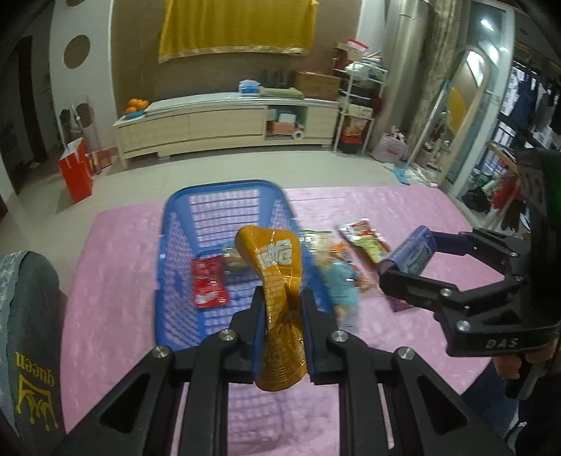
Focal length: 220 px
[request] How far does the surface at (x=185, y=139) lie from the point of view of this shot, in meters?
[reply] 1.352 m
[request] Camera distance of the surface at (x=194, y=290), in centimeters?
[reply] 31.7 cm
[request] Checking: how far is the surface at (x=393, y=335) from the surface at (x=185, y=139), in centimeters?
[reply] 157.6 cm
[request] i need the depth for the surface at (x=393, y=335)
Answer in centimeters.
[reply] 30.0 cm
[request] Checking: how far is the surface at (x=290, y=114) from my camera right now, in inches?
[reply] 58.1 in
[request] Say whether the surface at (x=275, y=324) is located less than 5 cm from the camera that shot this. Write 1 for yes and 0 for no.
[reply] 0
